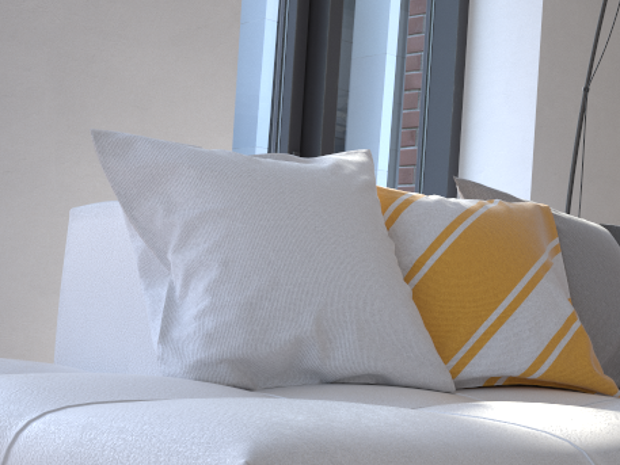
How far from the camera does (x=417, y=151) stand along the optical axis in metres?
4.45

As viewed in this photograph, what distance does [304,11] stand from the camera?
4038mm

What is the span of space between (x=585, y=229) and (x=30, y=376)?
4.59 feet

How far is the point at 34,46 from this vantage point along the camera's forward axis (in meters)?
2.91

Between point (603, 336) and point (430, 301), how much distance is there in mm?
500

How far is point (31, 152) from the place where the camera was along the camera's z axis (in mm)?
2901

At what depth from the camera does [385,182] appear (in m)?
4.34

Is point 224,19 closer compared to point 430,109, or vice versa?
point 224,19

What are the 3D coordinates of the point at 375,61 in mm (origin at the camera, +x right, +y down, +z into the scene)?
(233, -603, 4319)

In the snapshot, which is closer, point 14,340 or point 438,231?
point 438,231

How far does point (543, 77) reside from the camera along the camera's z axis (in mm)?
4208

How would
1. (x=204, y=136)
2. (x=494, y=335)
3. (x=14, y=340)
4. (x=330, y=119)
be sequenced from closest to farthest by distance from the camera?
1. (x=494, y=335)
2. (x=14, y=340)
3. (x=204, y=136)
4. (x=330, y=119)

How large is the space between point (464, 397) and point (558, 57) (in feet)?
8.41

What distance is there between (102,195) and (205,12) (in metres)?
0.59

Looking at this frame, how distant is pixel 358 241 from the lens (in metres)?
1.96

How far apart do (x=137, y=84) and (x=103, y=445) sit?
6.70 ft

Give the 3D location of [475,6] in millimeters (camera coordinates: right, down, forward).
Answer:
(606, -824, 4443)

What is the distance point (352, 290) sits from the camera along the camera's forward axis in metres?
1.90

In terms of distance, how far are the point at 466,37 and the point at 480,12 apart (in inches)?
4.0

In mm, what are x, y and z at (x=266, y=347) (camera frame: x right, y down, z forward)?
(-65, 173, 1803)

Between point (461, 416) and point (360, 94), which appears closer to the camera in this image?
point (461, 416)

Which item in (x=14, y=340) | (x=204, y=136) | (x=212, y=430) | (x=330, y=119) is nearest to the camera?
(x=212, y=430)

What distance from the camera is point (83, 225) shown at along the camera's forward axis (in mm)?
2188
